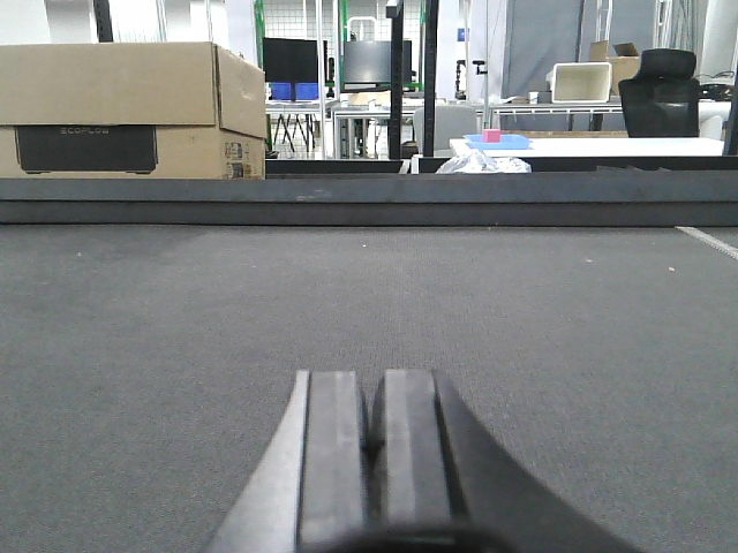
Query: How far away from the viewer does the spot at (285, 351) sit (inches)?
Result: About 20 in.
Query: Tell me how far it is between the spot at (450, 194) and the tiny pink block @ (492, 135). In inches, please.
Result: About 55 in.
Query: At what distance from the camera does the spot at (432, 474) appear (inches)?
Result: About 4 in.
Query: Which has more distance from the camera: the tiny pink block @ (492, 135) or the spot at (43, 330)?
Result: The tiny pink block @ (492, 135).
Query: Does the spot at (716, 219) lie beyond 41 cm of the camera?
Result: Yes.
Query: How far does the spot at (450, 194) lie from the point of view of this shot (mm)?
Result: About 898 mm.
